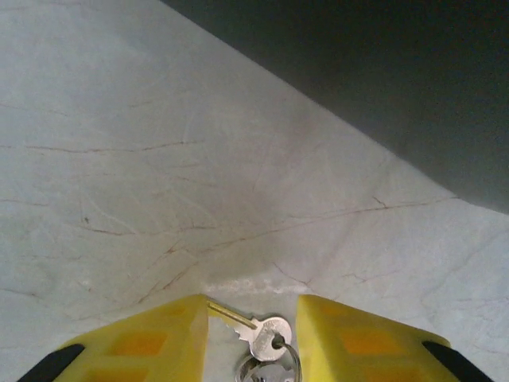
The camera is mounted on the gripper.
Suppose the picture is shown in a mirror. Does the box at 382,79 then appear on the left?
Yes

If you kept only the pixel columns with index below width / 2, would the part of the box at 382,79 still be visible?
No

